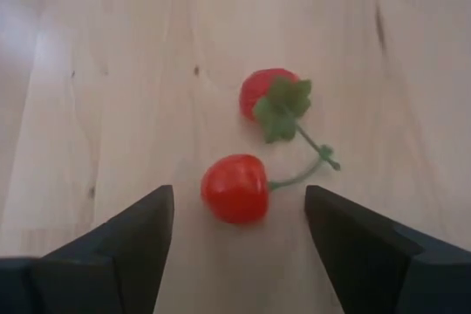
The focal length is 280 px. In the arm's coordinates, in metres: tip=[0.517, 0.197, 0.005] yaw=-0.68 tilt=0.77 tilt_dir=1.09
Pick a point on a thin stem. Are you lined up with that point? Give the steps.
Thin stem: pixel (276, 184)
Going straight down, the gripper lands at: (243, 206)
Offset right in the picture ≈ 0.013 m
Offset up in the picture ≈ 0.011 m
Picture right, in the arm's axes = (cos(yaw), sin(yaw)) = (cos(-0.68), sin(-0.68)) = (0.778, -0.629)
Picture up, in the arm's axes = (-sin(yaw), cos(yaw)) = (0.629, 0.778)
Move = offset right * picture right + offset up * picture up = 0.013 * (0.778, -0.629) + 0.011 * (0.629, 0.778) = (0.017, 0.000) m
Target = tip + move = (0.517, 0.197) + (0.017, 0.000) = (0.534, 0.197) m
Distance to move = sqrt(0.017^2 + 0.000^2) = 0.017 m
Lined up (within 0.02 m)? 0.017 < 0.02, so yes
